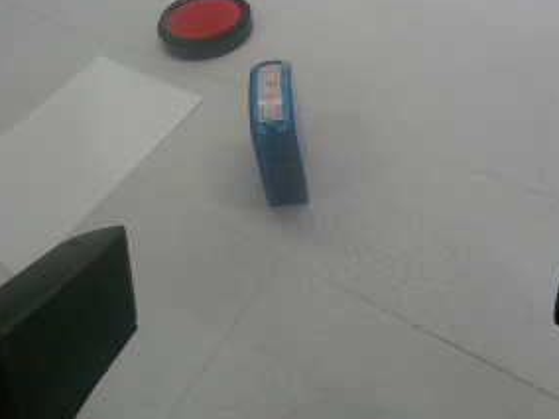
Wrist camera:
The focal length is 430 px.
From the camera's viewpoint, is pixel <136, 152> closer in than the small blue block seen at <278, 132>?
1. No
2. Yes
1
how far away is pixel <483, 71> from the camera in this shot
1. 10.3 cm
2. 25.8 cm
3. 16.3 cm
2
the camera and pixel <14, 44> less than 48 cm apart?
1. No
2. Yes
2
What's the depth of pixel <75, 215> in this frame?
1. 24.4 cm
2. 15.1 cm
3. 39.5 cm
1
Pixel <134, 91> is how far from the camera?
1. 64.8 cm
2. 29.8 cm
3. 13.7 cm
2
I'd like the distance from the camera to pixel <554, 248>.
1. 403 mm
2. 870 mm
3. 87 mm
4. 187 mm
4
